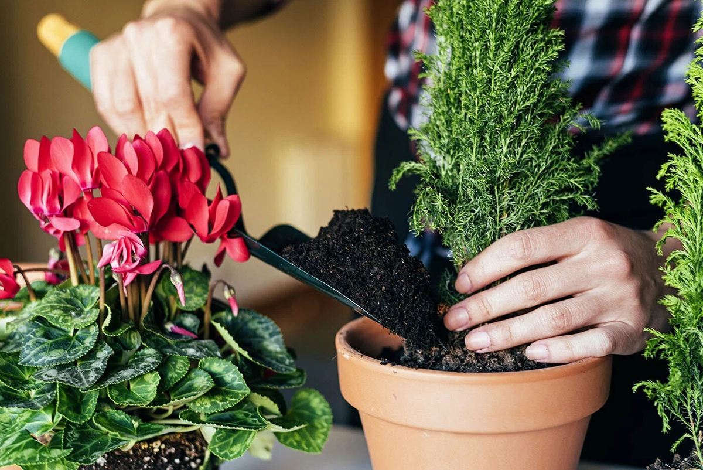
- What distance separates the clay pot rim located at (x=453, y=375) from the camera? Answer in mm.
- The camera is 562 millimetres from the clay pot rim located at (x=453, y=375).
